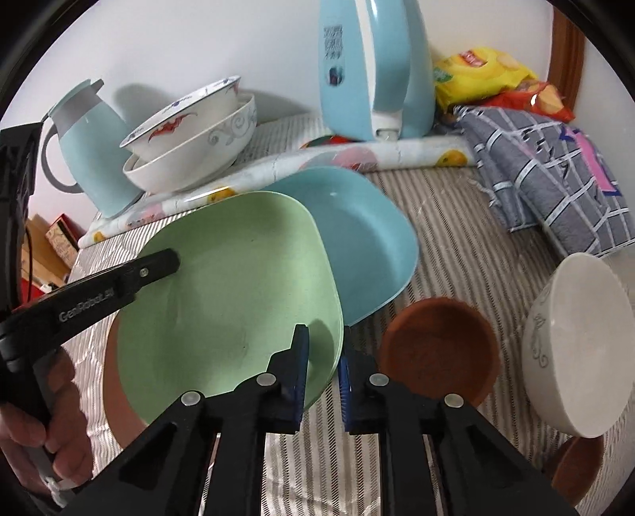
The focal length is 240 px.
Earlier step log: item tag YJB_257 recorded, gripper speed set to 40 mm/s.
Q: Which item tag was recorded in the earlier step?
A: YJB_257
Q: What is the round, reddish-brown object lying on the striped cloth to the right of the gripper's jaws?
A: It is a small brown dish.
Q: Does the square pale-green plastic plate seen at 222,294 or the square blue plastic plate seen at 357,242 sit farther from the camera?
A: the square blue plastic plate
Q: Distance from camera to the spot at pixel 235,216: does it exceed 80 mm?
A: yes
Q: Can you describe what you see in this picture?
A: A black gripper reaches over a striped cloth holding plates, bowls, light blue jug-like containers, snack bags and a folded checked fabric item, with a hand visible at the left.
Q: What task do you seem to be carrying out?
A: I seem to be using the gripper to pick up or move a plate.
